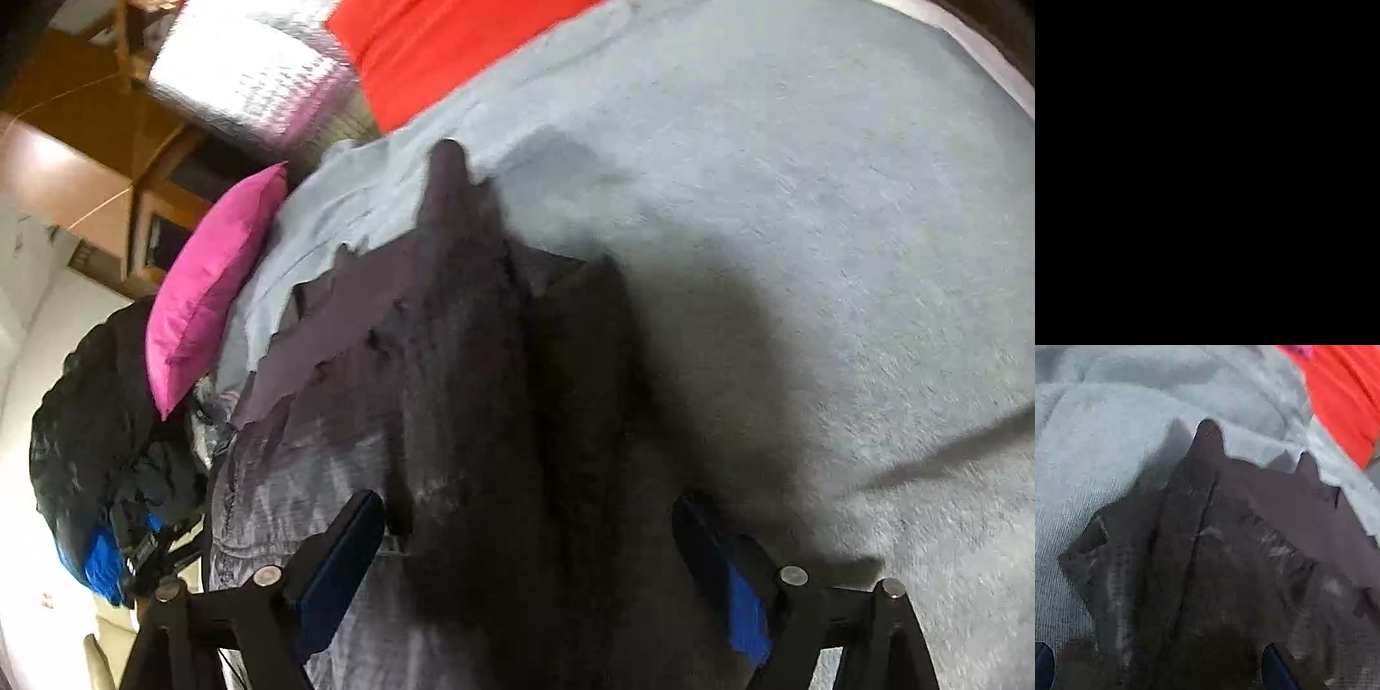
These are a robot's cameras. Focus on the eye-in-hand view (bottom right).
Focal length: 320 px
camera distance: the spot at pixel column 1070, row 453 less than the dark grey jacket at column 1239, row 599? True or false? false
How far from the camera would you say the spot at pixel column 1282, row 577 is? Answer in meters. 0.178 m
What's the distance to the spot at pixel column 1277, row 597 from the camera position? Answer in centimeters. 16.1 cm
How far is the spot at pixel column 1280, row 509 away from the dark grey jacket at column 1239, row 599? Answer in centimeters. 11.0 cm
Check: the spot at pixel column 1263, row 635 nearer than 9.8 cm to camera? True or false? false
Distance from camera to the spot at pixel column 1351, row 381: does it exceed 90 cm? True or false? false
